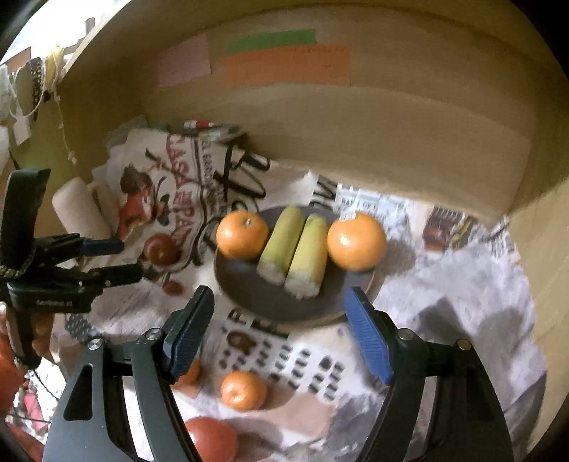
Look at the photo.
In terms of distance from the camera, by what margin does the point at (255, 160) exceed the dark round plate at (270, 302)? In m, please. 0.08
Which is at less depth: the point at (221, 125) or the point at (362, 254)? point at (362, 254)
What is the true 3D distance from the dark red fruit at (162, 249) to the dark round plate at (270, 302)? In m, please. 0.17
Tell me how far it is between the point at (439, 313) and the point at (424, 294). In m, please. 0.03
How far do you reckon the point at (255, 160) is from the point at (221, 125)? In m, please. 0.13
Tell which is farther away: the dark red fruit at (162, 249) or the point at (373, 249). dark red fruit at (162, 249)
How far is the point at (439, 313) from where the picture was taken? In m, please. 0.19
